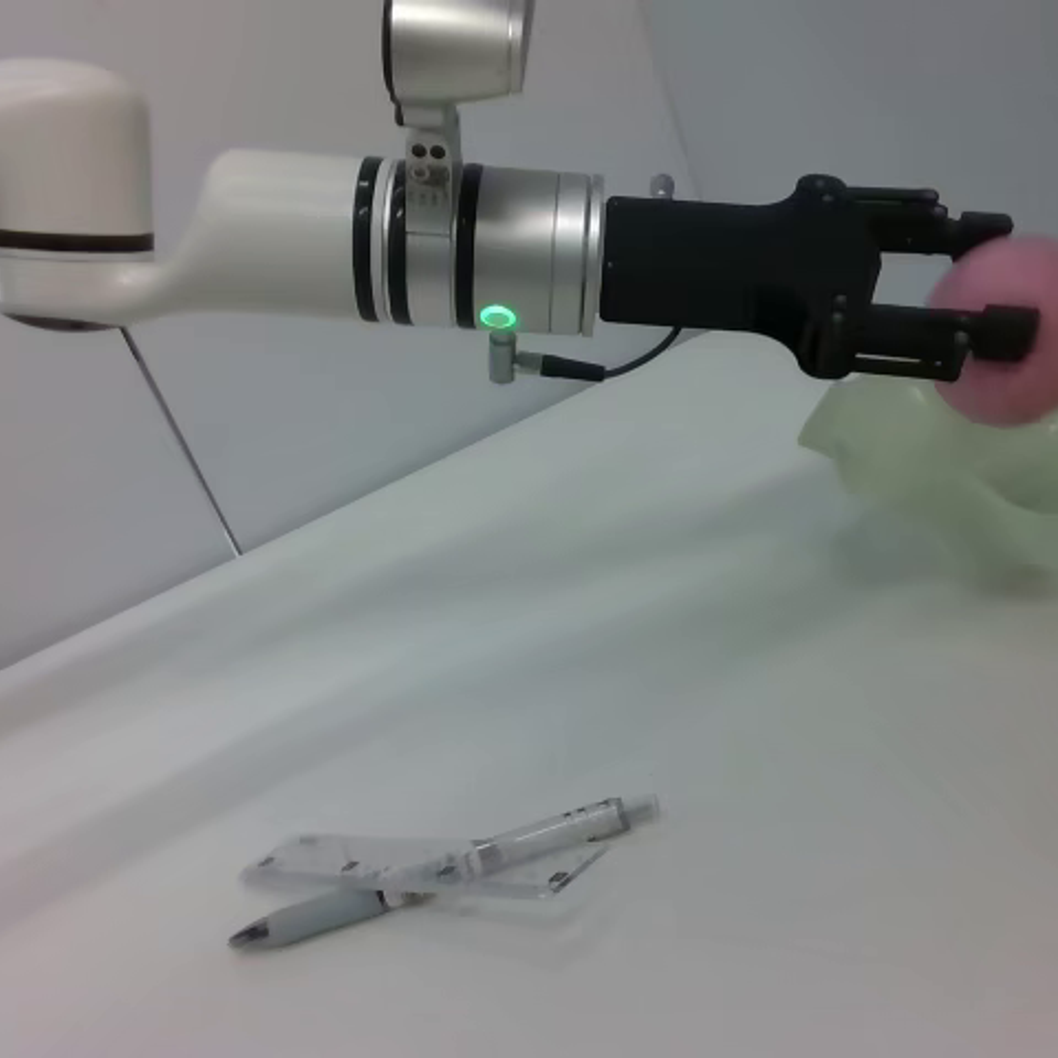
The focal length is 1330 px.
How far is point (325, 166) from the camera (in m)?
0.432
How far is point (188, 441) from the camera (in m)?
0.832
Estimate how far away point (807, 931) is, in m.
0.368
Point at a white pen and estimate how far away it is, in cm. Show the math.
Position in the image: (598, 821)
Edge pixels: (230, 944), (656, 800)
Apparent size = sqrt((656 - 230)**2 + (944 - 800)**2) = 450 px
Actual size ~ 15.0 cm
Depth = focal length * actual size / apparent size = 1330 * 15.0 / 450 = 44.3 cm
